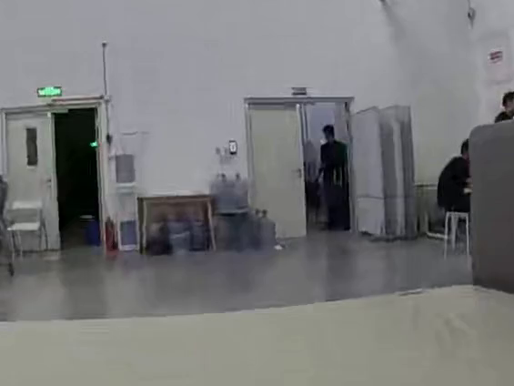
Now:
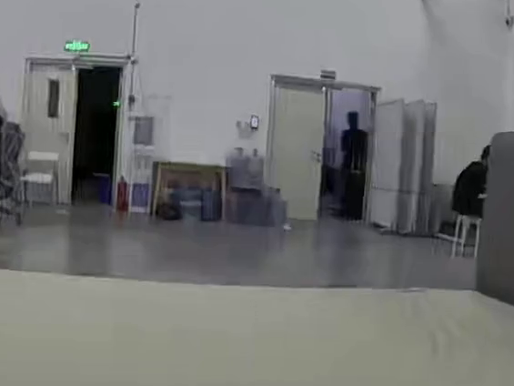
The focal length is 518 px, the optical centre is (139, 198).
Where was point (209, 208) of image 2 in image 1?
[199, 238]
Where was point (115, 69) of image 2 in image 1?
[89, 110]
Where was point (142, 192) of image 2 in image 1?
[130, 230]
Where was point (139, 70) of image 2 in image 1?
[113, 108]
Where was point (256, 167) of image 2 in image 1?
[240, 191]
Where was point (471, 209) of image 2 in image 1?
[458, 205]
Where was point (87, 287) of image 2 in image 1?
[93, 329]
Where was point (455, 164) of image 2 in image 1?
[435, 163]
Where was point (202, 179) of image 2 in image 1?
[188, 210]
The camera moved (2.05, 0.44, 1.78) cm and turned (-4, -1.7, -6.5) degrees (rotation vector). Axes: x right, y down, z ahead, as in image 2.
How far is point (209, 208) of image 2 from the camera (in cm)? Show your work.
Match in image 1: (199, 238)
Lens distortion: small
With the camera's turn undone = (199, 238) rotated by (4, 1.7, 6.5) degrees = (211, 209)
Parallax in x = 211 - 209 = 2 px, too small to triangulate
Estimated depth ~ 667.0 cm
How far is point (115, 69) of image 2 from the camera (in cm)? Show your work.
Match in image 1: (89, 110)
Lens distortion: small
With the camera's turn undone = (89, 110) rotated by (4, 1.7, 6.5) degrees = (116, 68)
Parallax in x = 116 - 115 = 1 px, too small to triangulate
Estimated depth ~ 722.7 cm
